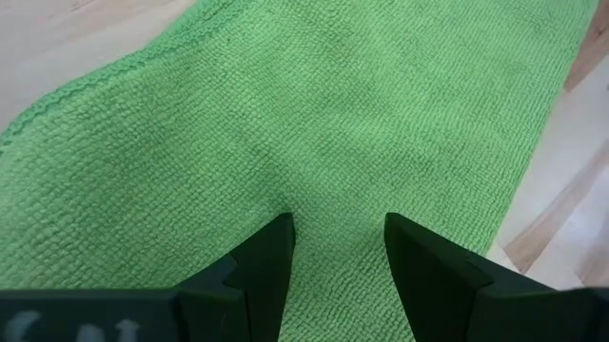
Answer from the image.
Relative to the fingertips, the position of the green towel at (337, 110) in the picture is higher.
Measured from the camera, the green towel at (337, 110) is 11.2 centimeters away.
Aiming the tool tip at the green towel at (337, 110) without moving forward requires 0.1 centimeters right and 3.9 centimeters up.
